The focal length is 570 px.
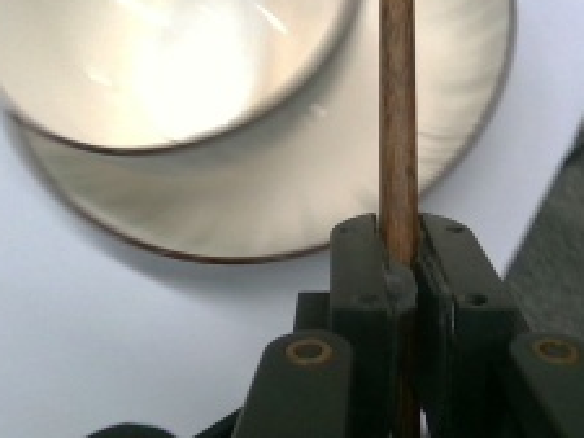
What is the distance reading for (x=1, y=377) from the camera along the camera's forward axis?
0.709ft

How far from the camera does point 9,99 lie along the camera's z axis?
15.9 centimetres

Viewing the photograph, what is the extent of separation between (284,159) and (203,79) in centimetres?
3.9

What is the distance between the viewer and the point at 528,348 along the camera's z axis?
0.223ft

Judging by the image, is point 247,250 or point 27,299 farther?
point 27,299

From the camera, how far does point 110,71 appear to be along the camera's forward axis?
19.4 cm

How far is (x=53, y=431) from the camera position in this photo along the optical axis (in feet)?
0.684

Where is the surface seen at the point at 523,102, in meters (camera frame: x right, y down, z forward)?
(0.091, -0.046, 0.214)

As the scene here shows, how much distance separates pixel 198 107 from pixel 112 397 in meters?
0.108

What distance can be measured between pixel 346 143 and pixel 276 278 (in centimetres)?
5.6

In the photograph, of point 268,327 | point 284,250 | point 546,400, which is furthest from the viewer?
point 268,327

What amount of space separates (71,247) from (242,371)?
8.2 cm

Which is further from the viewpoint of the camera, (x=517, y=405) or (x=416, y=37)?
(x=416, y=37)

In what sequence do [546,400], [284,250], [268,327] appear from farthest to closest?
[268,327] > [284,250] > [546,400]

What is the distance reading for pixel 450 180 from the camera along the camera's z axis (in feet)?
0.689

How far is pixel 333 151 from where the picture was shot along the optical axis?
20.9 centimetres

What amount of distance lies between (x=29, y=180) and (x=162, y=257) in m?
0.064

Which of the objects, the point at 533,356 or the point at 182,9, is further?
the point at 182,9

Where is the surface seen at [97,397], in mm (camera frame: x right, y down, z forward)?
(-69, 65, 209)

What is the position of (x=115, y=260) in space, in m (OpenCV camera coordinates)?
(-0.066, 0.016, 0.220)

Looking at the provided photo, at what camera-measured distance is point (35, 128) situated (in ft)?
0.519

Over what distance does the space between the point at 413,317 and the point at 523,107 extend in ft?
0.526

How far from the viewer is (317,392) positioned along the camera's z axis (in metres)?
0.064
